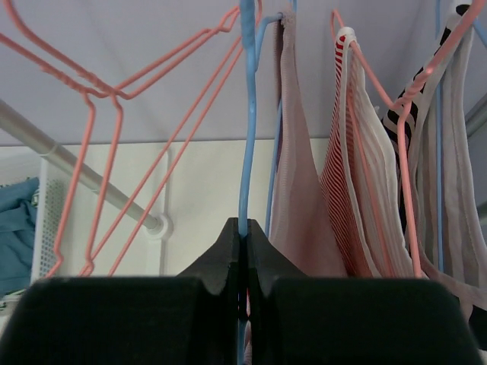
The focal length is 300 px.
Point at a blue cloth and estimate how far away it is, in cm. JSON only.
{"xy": [17, 212], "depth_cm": 57.9}
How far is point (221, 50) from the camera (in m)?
0.45
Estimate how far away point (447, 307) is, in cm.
3.2
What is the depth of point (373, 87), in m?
0.50
